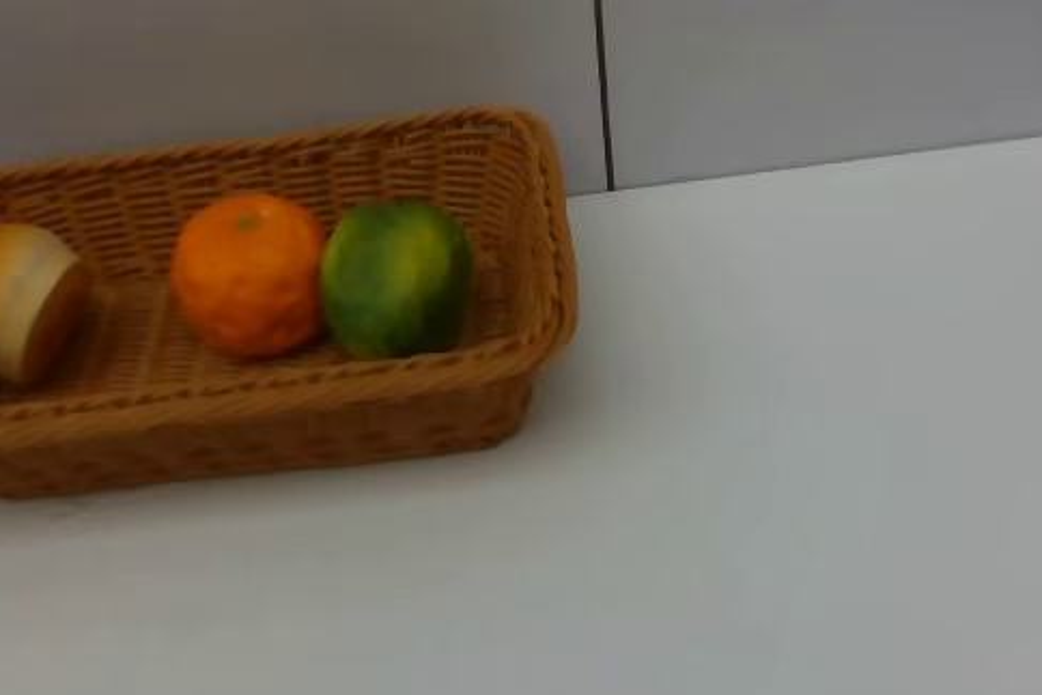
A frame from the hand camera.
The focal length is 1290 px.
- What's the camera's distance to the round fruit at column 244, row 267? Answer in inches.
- About 22 in.
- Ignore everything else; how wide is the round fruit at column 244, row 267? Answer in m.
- 0.07 m
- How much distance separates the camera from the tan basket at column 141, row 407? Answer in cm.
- It's roughly 50 cm from the lens.
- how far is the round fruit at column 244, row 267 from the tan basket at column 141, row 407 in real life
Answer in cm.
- They're about 10 cm apart.
